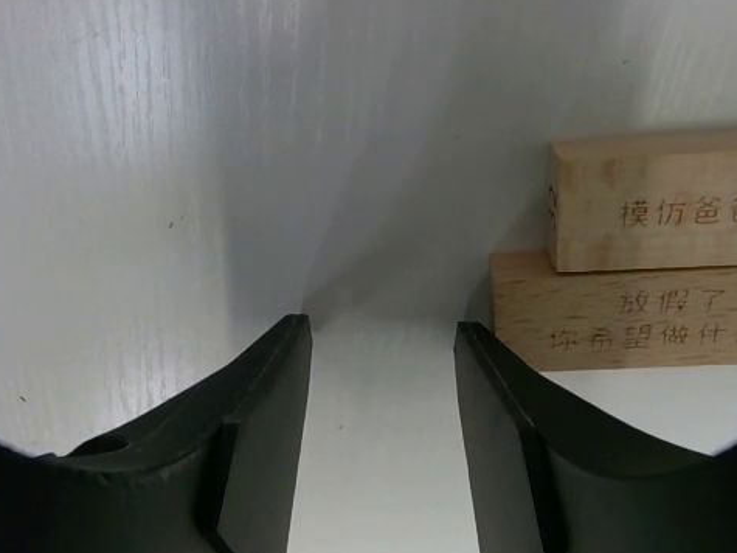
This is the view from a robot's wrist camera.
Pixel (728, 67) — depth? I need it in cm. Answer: 11.5 centimetres.
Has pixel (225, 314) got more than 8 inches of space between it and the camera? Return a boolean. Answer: False
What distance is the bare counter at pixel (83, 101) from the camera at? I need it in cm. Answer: 13.3 centimetres.
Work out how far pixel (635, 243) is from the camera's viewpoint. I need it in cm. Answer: 12.0 centimetres.
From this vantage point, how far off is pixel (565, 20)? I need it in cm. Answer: 11.5 centimetres.
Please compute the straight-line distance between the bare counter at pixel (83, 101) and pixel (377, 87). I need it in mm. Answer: 65 millimetres.
